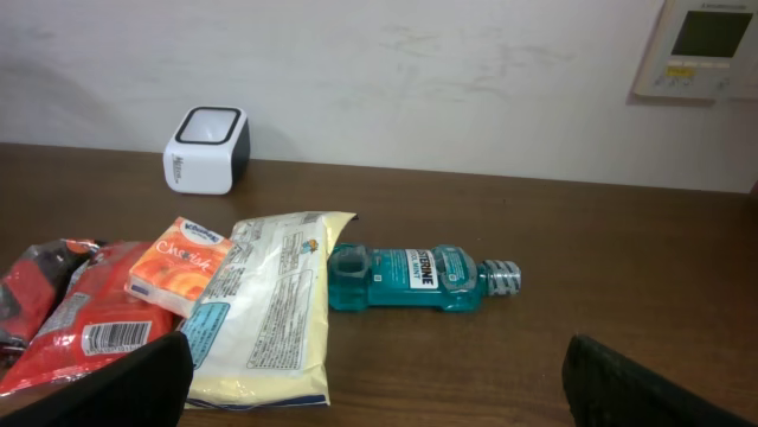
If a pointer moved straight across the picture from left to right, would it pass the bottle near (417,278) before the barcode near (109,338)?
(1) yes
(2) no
(2)
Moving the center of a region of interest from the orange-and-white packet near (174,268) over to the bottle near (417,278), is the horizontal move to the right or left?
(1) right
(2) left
(1)
